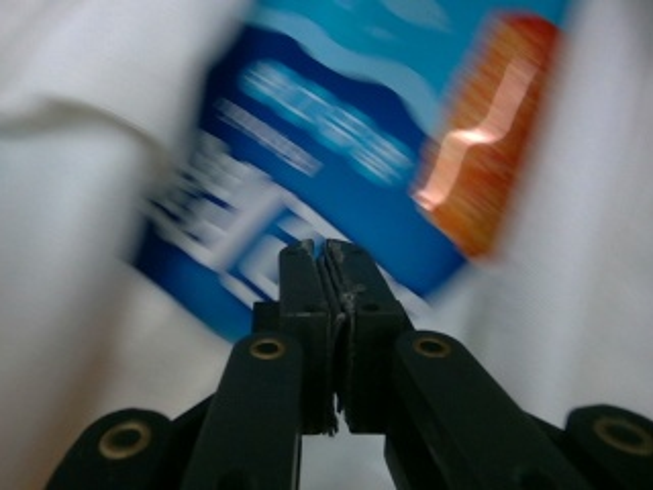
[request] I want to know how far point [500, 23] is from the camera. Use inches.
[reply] Approximately 5.8 in
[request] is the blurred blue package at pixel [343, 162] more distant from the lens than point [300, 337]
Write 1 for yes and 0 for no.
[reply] 1
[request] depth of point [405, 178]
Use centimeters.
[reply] Approximately 14.0 cm
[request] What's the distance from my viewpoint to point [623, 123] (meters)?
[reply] Approximately 0.156 m
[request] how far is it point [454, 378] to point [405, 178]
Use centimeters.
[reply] Approximately 8.5 cm
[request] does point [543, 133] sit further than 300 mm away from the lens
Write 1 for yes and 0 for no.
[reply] 0
